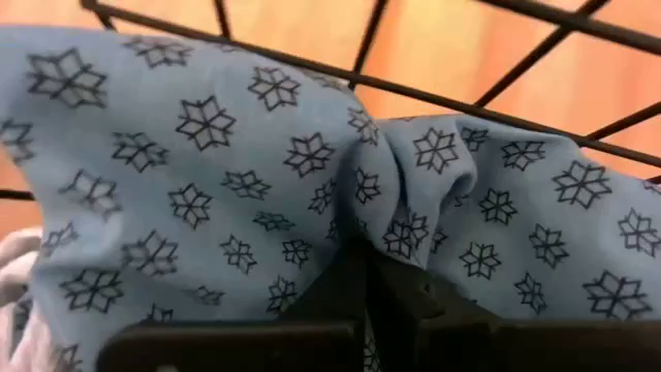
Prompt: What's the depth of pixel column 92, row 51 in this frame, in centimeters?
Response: It's about 7.4 centimeters away.

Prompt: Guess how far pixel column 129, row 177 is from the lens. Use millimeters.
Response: The depth is 83 millimeters.

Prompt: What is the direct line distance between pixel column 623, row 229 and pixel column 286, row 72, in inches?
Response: It's about 4.0 inches.

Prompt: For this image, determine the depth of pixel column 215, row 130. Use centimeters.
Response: Approximately 8.0 centimeters.

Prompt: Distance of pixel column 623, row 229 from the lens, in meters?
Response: Pixel column 623, row 229 sits about 0.092 meters away.

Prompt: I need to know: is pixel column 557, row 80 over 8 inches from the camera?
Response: No

